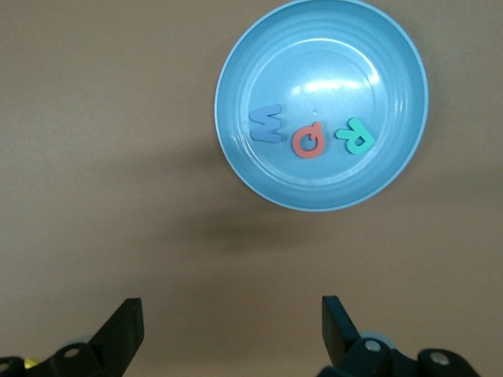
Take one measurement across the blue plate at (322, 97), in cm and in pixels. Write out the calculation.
Actual span ≈ 19.6 cm
Edges: (214, 105), (427, 105)
Span in the image = 427 − 214 = 213 px
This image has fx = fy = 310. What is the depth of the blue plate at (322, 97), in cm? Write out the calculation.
Distance from the camera = focal length × actual span / span in the image = 310 × 19.6 / 213 = 28.5 cm
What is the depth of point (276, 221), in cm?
34.4
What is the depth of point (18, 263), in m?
0.419
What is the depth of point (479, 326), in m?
0.337
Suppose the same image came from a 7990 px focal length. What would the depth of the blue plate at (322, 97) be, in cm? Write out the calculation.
Distance from the camera = focal length × actual span / span in the image = 7990 × 19.6 / 213 = 735.2 cm
